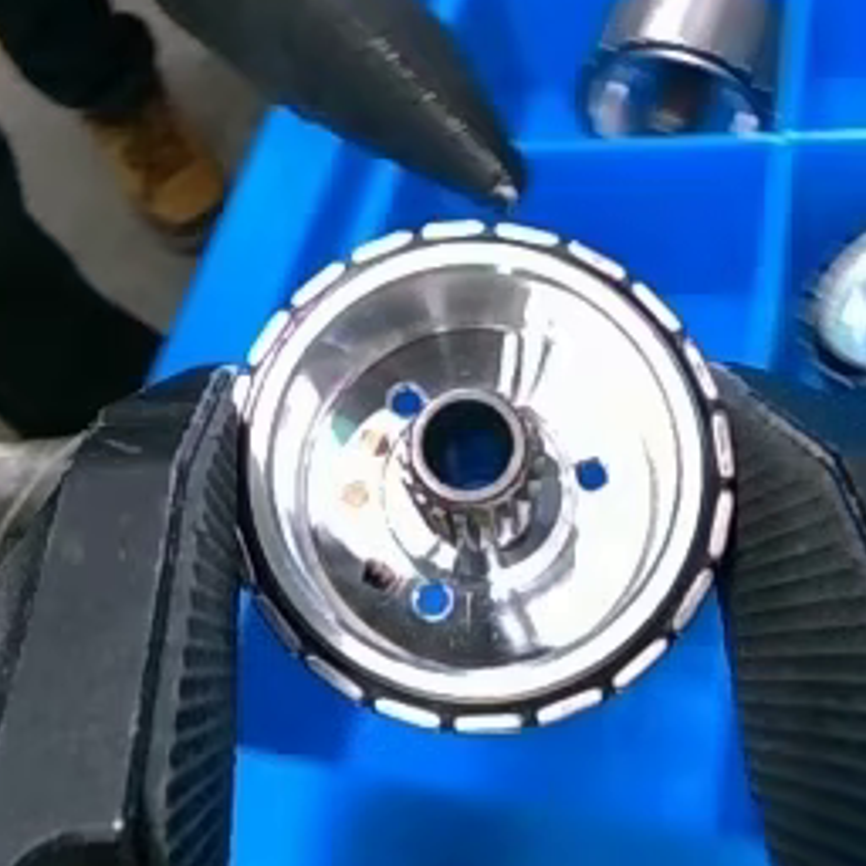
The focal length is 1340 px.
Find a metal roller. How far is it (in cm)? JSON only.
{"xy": [492, 502], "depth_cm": 9.1}
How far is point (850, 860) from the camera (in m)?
0.072
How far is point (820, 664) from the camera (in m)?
0.076
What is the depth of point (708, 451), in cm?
9.0
